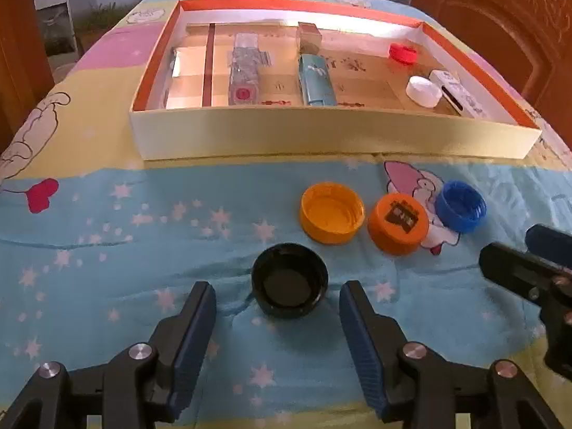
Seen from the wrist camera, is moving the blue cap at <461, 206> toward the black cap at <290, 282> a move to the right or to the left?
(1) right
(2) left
2
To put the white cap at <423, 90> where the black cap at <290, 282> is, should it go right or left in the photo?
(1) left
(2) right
1
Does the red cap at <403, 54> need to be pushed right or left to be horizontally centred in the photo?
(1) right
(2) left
2
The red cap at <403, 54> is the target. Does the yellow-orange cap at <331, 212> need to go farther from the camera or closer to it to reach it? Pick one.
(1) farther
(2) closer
1
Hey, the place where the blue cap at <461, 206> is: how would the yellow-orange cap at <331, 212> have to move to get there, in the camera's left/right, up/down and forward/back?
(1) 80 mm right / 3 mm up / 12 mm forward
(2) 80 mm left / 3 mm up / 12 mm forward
1
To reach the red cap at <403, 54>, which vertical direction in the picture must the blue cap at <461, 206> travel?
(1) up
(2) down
1
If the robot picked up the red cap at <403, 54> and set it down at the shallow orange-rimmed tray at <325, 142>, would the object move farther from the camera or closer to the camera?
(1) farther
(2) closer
2
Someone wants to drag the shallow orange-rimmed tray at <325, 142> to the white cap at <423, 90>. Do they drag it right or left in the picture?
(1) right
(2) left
1
